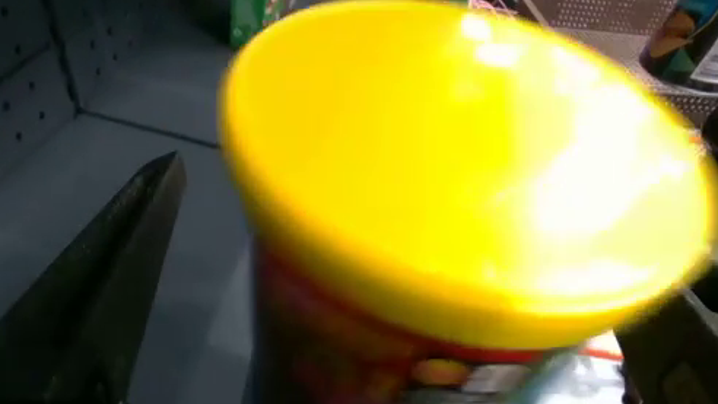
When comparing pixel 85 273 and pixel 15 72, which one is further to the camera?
pixel 15 72

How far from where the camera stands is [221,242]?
11.00 inches

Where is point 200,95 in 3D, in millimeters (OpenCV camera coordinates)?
(-128, -86, 378)

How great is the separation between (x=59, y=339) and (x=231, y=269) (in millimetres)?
203

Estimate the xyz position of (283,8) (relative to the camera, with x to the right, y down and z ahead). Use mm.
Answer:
(-77, -198, 478)

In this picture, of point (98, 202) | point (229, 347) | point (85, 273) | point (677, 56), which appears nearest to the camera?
point (85, 273)

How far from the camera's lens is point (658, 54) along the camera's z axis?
378 mm

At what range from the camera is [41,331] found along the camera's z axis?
0.07 meters

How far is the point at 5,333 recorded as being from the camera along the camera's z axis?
0.226 feet

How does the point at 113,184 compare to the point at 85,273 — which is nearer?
the point at 85,273

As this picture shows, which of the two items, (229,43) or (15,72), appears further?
(229,43)

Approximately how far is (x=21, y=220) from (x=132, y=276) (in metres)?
0.24

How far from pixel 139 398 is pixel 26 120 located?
212mm

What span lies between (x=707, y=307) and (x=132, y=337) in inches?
4.13

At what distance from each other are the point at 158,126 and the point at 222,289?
0.15 meters

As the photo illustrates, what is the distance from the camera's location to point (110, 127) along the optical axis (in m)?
0.34

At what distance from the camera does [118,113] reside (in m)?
0.35

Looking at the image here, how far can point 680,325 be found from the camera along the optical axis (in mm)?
85

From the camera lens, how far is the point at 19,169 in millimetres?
302

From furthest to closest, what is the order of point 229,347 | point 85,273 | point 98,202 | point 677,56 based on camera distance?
point 677,56 → point 98,202 → point 229,347 → point 85,273

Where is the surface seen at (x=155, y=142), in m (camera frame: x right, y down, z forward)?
(-0.146, -0.043, 0.333)

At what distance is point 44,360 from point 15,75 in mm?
298

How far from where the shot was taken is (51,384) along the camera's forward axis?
6.3cm
